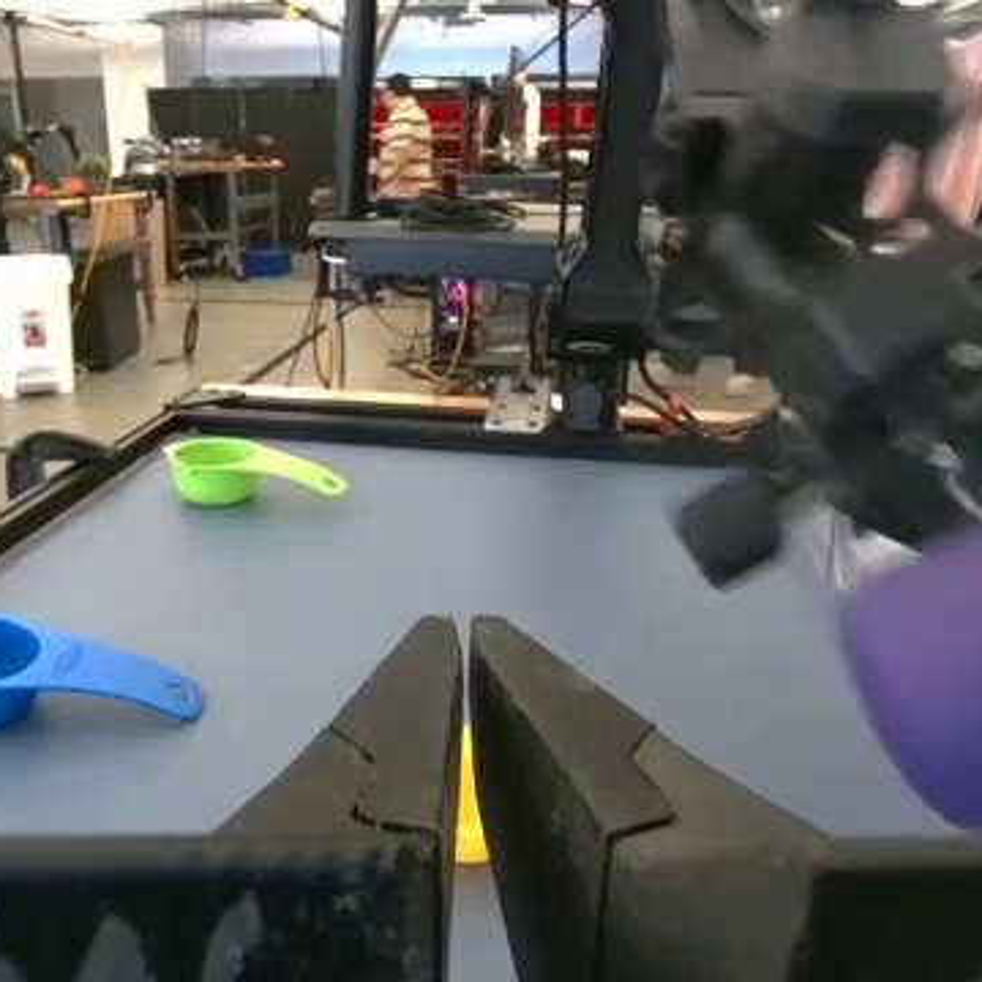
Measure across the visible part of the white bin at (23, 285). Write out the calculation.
Real span ≈ 60.2 cm
Opposite edges: (17, 254), (20, 391)
Apparent span = √((20 - 17)² + (391 - 254)²) = 137 px
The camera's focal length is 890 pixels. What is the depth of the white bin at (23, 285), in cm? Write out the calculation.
Distance from the camera = focal length · real span / apparent span = 890 · 60.2 / 137 = 391.1 cm
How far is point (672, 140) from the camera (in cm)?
38.2
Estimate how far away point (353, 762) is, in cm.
6.8
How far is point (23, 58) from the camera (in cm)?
513.0
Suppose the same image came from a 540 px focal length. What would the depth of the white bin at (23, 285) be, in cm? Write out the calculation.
Distance from the camera = focal length · real span / apparent span = 540 · 60.2 / 137 = 237.3 cm
